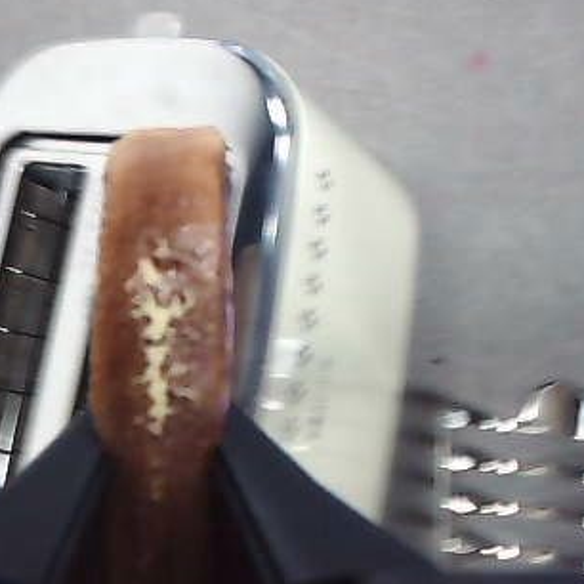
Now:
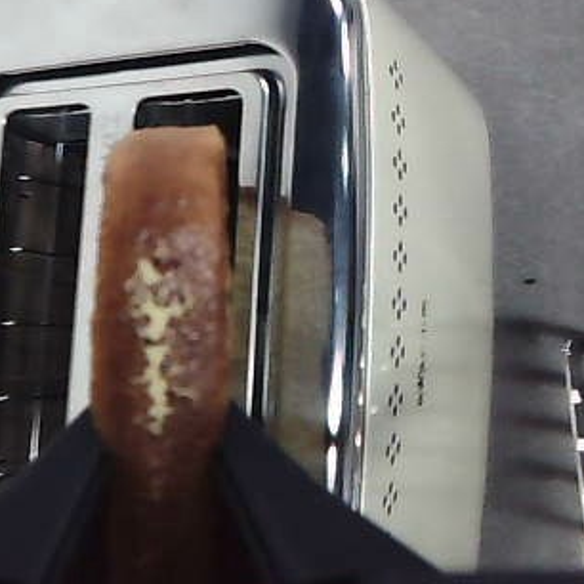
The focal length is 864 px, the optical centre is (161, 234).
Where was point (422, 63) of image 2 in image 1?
[360, 171]
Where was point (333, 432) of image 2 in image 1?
hidden
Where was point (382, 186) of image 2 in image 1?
[300, 264]
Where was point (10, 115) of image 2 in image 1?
[27, 165]
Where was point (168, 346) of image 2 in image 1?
moved
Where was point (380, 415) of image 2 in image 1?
hidden
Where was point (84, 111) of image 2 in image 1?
[85, 171]
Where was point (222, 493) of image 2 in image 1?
on the gripper
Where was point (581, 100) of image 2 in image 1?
[497, 217]
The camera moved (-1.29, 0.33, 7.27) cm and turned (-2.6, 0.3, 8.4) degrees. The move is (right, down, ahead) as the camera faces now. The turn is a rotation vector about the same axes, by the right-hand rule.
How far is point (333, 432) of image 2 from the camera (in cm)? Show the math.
Match in image 1: hidden, so can't triangulate
Depth ≈ 21.9 cm
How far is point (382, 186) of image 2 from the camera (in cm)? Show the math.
Match in image 1: (300, 264)
Lens distortion: small
Without the rotation = (300, 264) rotated by (2.6, -0.3, -8.4) degrees = (295, 205)
Parallax in x = 295 - 382 = -87 px
Pixels from centre = 295 - 161 = 134 px
Depth = (focal length × move right - pixels from centre × move ahead) / parallax = (864 × (-1.29) - 134 × 7.27) / (-87) = (-1114.56 - 974.18) / (-87) = -2088.74 / (-87) = 24.0 cm
